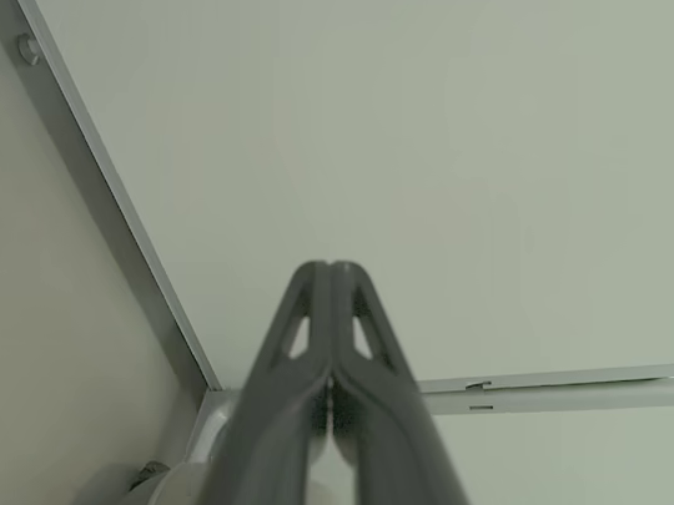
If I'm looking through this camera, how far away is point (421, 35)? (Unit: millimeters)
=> 603 mm
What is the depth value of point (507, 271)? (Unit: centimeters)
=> 76.4 cm
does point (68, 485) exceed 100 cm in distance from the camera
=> No
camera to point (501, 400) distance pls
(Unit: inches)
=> 36.5 in
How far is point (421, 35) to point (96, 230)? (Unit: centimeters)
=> 50.3 cm
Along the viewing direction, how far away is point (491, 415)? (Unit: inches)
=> 36.9 in
